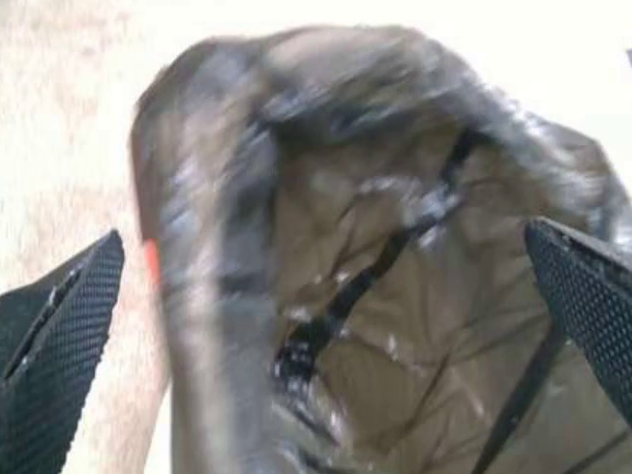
z offset the point at (6, 10) from the point at (2, 197): 5.5 cm
